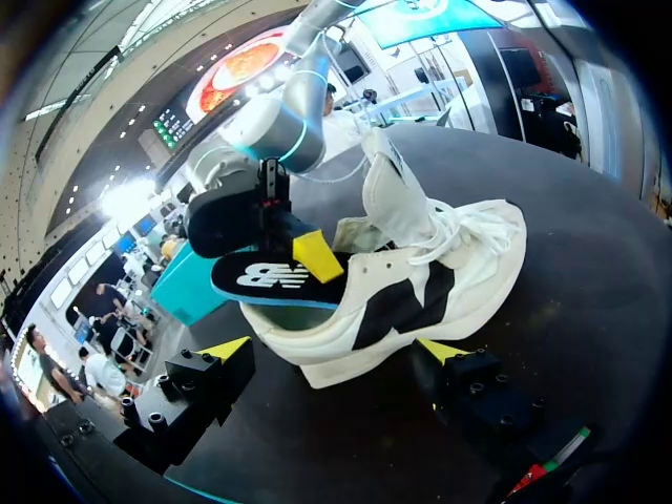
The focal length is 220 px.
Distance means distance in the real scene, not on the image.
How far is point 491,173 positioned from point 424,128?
467 mm

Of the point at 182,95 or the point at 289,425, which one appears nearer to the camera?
the point at 289,425

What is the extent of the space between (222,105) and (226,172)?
746.4cm

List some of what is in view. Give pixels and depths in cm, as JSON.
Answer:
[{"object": "insole", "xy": [275, 279], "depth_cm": 16.2}]

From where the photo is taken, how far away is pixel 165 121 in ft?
14.882

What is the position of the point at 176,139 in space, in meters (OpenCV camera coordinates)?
(-5.077, -3.822, 5.091)

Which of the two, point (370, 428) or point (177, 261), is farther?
point (177, 261)

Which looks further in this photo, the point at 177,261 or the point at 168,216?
the point at 168,216

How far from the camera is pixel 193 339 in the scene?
421mm

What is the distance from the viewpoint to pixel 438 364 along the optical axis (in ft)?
0.238

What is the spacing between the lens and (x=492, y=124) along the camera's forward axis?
1.270 metres

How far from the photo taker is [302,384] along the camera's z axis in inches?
8.59

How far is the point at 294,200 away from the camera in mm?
735

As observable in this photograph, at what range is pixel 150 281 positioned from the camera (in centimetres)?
351.7

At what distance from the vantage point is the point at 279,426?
186mm

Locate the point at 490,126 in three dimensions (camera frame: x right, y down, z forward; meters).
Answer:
(1.360, -1.133, 1.312)

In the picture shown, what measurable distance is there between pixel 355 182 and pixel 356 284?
1.554 ft

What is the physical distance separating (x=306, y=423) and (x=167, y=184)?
815.7 cm
